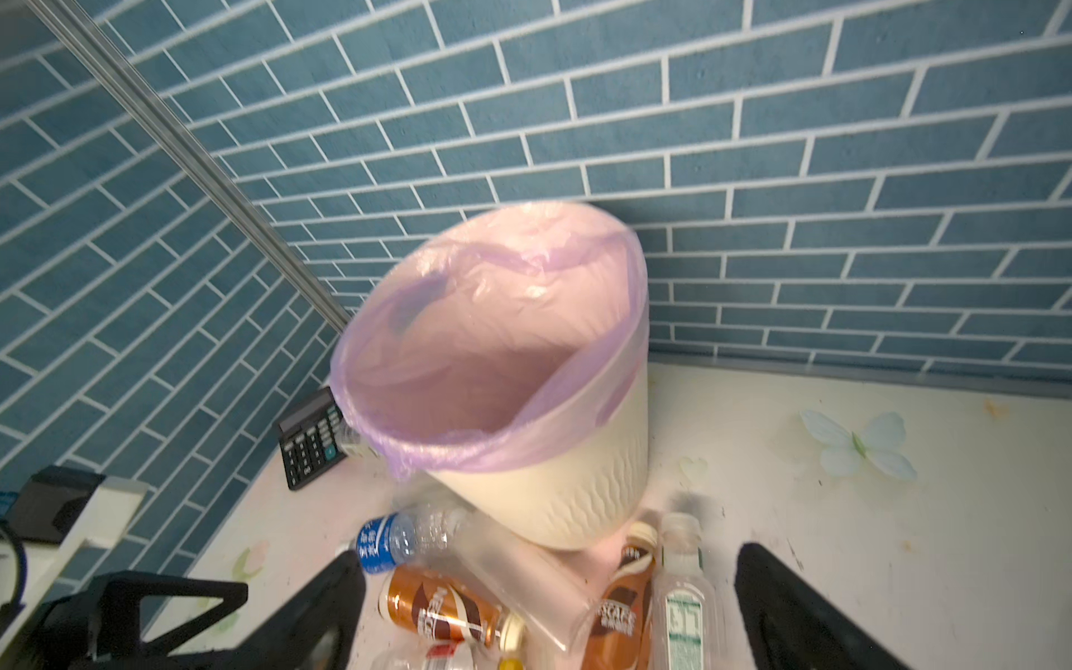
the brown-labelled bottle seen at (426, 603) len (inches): 6.5
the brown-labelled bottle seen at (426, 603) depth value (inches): 16.3
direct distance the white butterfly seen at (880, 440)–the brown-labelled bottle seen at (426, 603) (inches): 21.8
